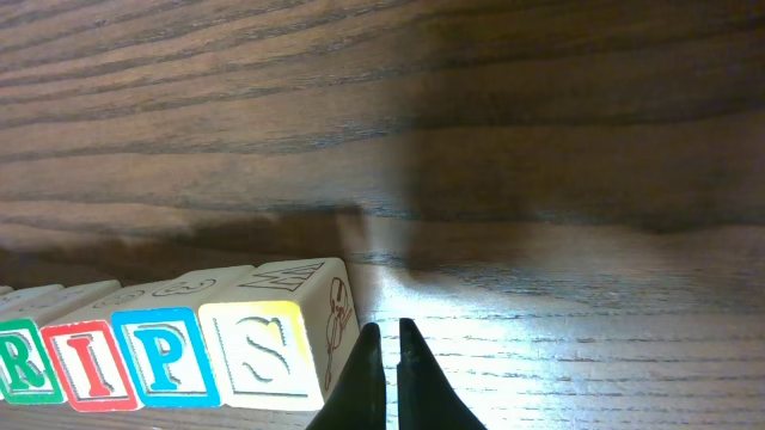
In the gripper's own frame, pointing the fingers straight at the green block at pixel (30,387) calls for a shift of 11.3 centimeters left and 3.2 centimeters down.
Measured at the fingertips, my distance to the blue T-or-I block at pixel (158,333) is 6.0 centimeters.
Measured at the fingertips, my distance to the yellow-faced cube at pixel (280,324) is 2.5 centimeters.
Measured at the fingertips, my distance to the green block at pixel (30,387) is 11.9 centimeters.
